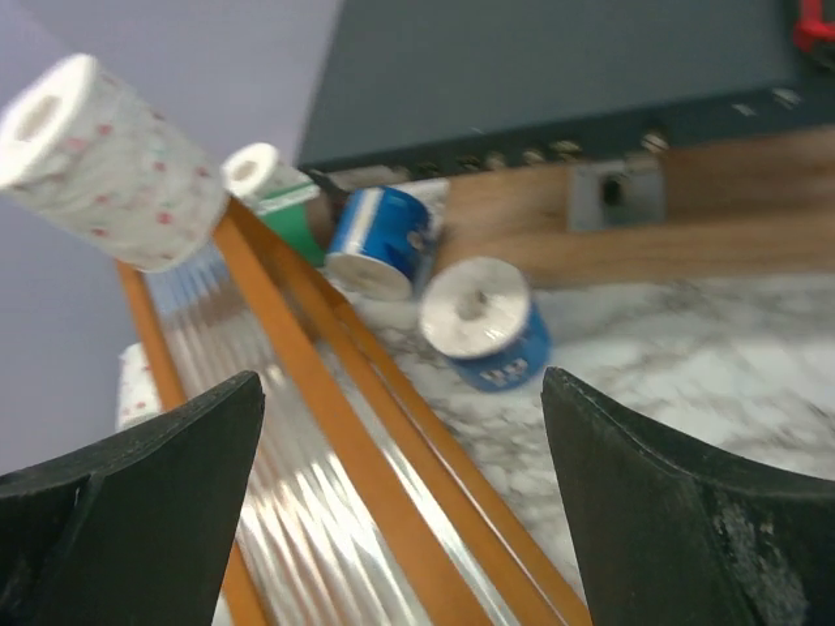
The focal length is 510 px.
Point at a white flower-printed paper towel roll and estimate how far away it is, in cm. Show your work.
Position in the image: (94, 162)
Edge pixels: (62, 227), (156, 112)
Apparent span = √((156 − 62)² + (227 − 112)²) = 149 px
True span ≈ 10.0 cm
Depth = focal length × true span / apparent span = 510 × 10.0 / 149 = 34.2 cm
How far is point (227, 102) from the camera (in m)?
0.77
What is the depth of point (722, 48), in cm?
26.1
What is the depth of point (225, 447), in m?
0.12
